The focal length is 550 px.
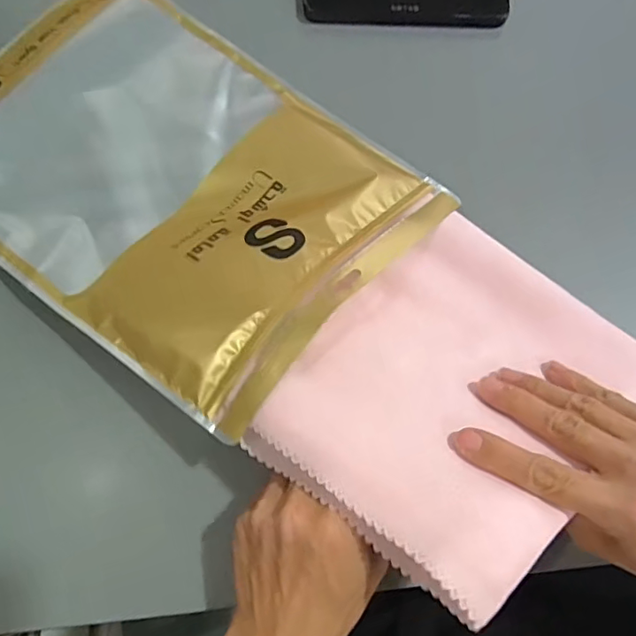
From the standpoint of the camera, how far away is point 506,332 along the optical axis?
0.35 meters

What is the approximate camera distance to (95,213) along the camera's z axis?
16.56 inches

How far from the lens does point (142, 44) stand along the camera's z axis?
18.46 inches

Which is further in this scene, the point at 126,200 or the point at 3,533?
the point at 126,200

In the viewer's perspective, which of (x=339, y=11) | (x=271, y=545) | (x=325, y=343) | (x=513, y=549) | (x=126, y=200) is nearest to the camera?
(x=513, y=549)

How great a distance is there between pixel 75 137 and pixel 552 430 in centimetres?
40.2

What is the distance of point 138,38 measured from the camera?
47.1cm

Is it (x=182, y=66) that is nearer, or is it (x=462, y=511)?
(x=462, y=511)

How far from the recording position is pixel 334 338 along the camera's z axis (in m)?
0.35

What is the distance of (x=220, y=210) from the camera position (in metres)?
0.40

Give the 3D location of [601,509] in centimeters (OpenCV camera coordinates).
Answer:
(13.9, 9.4, 25.2)

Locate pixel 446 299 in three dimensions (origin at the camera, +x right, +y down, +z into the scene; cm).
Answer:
(8.7, -1.2, 36.9)

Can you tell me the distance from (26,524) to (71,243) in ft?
0.64

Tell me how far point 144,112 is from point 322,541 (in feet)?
1.15

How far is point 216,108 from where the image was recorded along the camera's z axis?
444 mm

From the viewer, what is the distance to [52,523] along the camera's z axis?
37.3cm

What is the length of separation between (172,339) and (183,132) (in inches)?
7.07

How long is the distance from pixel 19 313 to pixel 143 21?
253mm

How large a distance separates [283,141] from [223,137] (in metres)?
0.05

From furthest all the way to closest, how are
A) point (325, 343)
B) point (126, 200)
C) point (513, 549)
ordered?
point (126, 200) > point (325, 343) > point (513, 549)

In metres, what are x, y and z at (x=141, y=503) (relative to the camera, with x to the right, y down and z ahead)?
(-0.121, 0.128, 0.373)

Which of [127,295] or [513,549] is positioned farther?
[127,295]

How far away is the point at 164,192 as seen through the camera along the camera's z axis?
42.2 cm
